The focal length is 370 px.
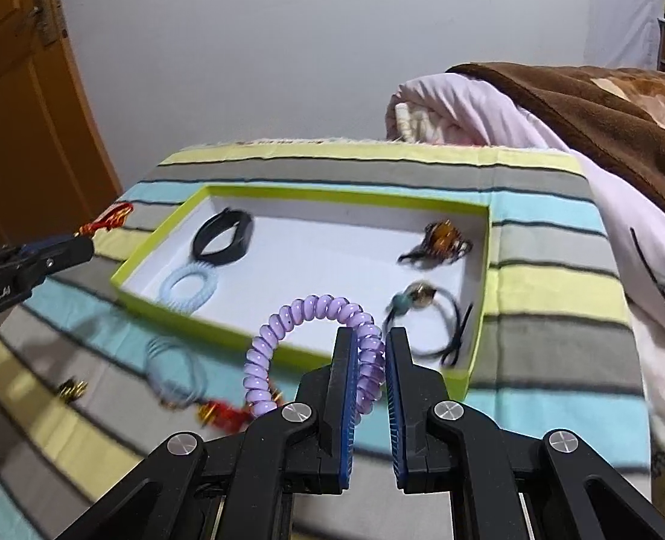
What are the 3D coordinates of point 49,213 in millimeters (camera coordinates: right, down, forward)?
(-999, -173, 1009)

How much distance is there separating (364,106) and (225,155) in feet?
3.20

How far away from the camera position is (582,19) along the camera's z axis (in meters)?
1.12

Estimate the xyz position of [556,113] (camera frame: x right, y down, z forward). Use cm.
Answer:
(35.6, -25.1, 47.9)

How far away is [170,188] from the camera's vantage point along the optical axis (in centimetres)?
45.1

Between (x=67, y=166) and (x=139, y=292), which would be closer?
(x=139, y=292)

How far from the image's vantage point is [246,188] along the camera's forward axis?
1.142 ft

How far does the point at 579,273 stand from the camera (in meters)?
0.23

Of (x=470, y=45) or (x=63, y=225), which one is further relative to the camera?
(x=470, y=45)

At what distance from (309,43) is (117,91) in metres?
0.73

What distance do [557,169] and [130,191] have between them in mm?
555

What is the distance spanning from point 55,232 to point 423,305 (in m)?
1.35

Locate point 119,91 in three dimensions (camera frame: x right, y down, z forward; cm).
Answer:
(-81.0, -63.7, 109.4)

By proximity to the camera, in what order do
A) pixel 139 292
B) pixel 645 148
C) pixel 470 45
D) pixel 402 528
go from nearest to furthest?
pixel 402 528 < pixel 139 292 < pixel 645 148 < pixel 470 45

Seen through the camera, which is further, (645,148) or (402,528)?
(645,148)

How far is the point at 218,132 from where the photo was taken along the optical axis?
4.198 ft

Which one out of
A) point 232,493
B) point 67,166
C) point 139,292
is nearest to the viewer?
point 232,493

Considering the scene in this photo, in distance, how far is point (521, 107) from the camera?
51.0cm

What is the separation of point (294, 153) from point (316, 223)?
0.535 feet

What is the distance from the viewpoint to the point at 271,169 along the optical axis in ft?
1.42

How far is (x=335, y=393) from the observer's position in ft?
0.28

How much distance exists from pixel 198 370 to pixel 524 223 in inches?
11.02

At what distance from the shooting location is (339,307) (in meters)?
0.14
